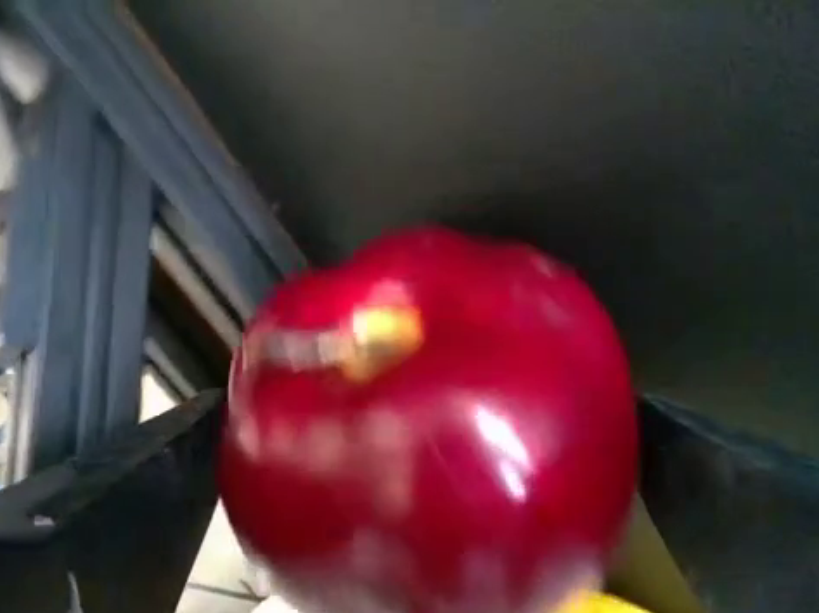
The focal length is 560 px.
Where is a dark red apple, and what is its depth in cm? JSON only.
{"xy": [432, 416], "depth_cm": 7.3}
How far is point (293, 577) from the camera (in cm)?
8.2
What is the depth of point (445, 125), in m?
0.109
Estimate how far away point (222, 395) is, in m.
0.100
